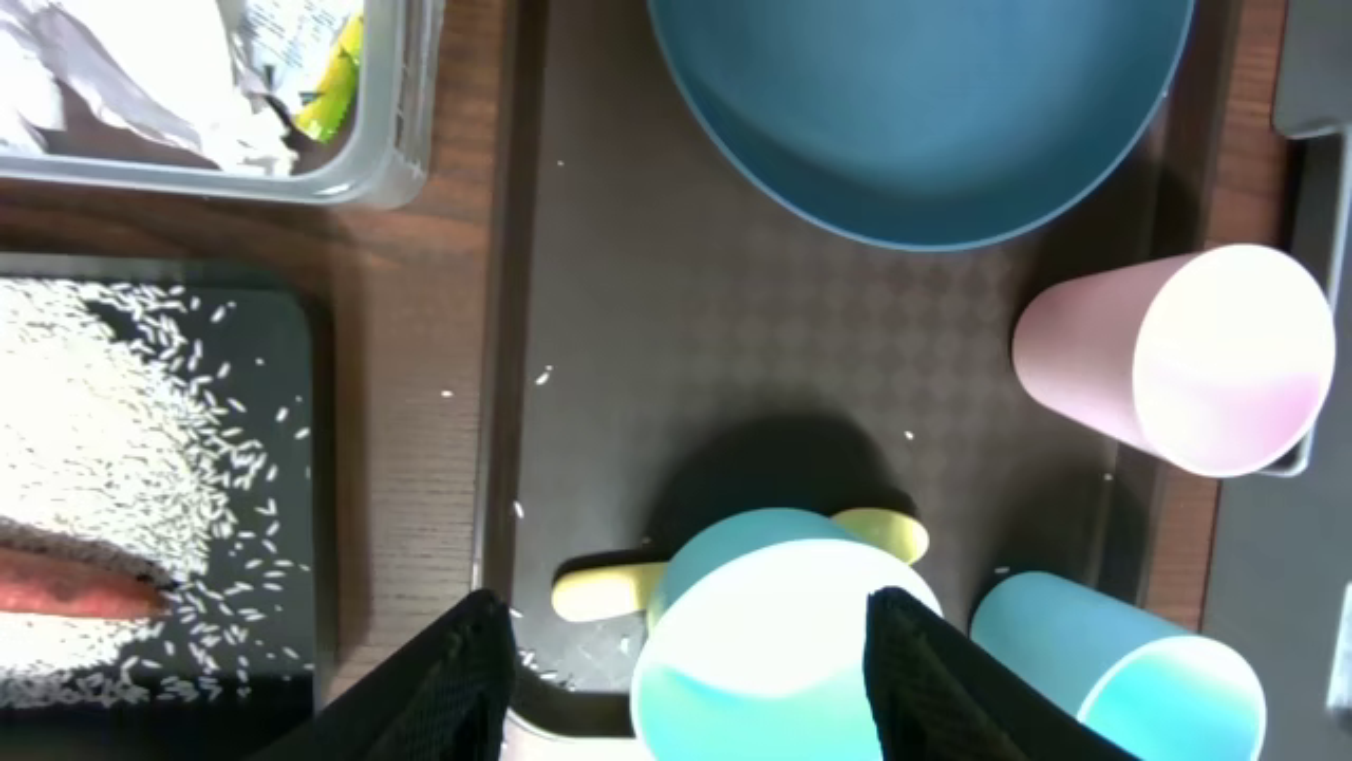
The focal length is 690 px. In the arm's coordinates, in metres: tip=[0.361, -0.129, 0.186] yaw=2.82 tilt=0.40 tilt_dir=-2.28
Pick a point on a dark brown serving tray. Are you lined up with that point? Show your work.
Dark brown serving tray: at (748, 362)
Going straight down, the gripper lands at: (606, 421)
Gap right in the picture ≈ 0.059 m
Gap up in the picture ≈ 0.025 m
Picture right, in the arm's axes = (cos(yaw), sin(yaw)) = (cos(2.82), sin(2.82)) = (-0.949, 0.316)
Picture up, in the arm's axes = (-sin(yaw), cos(yaw)) = (-0.316, -0.949)
Move = gap right * picture right + gap up * picture up = 0.059 * (-0.949, 0.316) + 0.025 * (-0.316, -0.949) = (-0.064, -0.005) m
New position = tip + move = (0.361, -0.129) + (-0.064, -0.005) = (0.297, -0.134) m
Length of the move = sqrt((-0.064)^2 + (-0.005)^2) = 0.064 m
Lined up (within 0.02 m)? 0.064 >= 0.02, so no
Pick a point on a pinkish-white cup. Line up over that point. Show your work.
Pinkish-white cup: at (1217, 303)
Going straight down, the gripper lands at: (606, 421)
Gap right in the picture ≈ 0.214 m
Gap up in the picture ≈ 0.050 m
Picture right, in the arm's axes = (cos(yaw), sin(yaw)) = (cos(2.82), sin(2.82)) = (-0.949, 0.316)
Picture up, in the arm's axes = (-sin(yaw), cos(yaw)) = (-0.316, -0.949)
Move = gap right * picture right + gap up * picture up = 0.214 * (-0.949, 0.316) + 0.050 * (-0.316, -0.949) = (-0.219, 0.020) m
New position = tip + move = (0.361, -0.129) + (-0.219, 0.020) = (0.142, -0.109) m
Length of the move = sqrt((-0.219)^2 + 0.020^2) = 0.220 m
Lined up before the move (within 0.02 m)? 0.220 >= 0.02, so no
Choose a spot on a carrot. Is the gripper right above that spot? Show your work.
Carrot: at (53, 588)
Going straight down, the gripper lands at: (606, 421)
Gap right in the picture ≈ -0.198 m
Gap up in the picture ≈ -0.055 m
Picture right, in the arm's axes = (cos(yaw), sin(yaw)) = (cos(2.82), sin(2.82)) = (-0.949, 0.316)
Picture up, in the arm's axes = (-sin(yaw), cos(yaw)) = (-0.316, -0.949)
Move = gap right * picture right + gap up * picture up = -0.198 * (-0.949, 0.316) + (-0.055) * (-0.316, -0.949) = (0.205, -0.010) m
New position = tip + move = (0.361, -0.129) + (0.205, -0.010) = (0.566, -0.139) m
Length of the move = sqrt(0.205^2 + (-0.010)^2) = 0.205 m
Lined up (within 0.02 m)? 0.205 >= 0.02, so no
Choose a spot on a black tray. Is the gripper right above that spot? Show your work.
Black tray: at (222, 728)
Going straight down, the gripper lands at: (606, 421)
Gap right in the picture ≈ -0.153 m
Gap up in the picture ≈ -0.123 m
Picture right, in the arm's axes = (cos(yaw), sin(yaw)) = (cos(2.82), sin(2.82)) = (-0.949, 0.316)
Picture up, in the arm's axes = (-sin(yaw), cos(yaw)) = (-0.316, -0.949)
Move = gap right * picture right + gap up * picture up = -0.153 * (-0.949, 0.316) + (-0.123) * (-0.316, -0.949) = (0.184, 0.068) m
New position = tip + move = (0.361, -0.129) + (0.184, 0.068) = (0.545, -0.061) m
Length of the move = sqrt(0.184^2 + 0.068^2) = 0.196 m
Lined up (within 0.02 m)? 0.196 >= 0.02, so no
